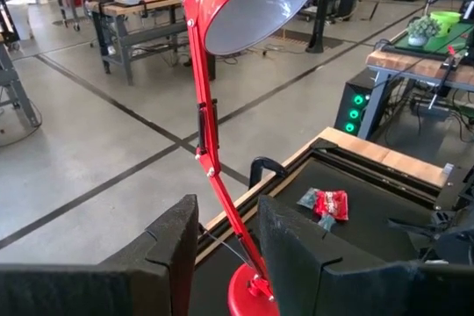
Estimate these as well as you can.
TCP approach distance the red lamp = 218 mm
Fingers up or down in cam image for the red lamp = up
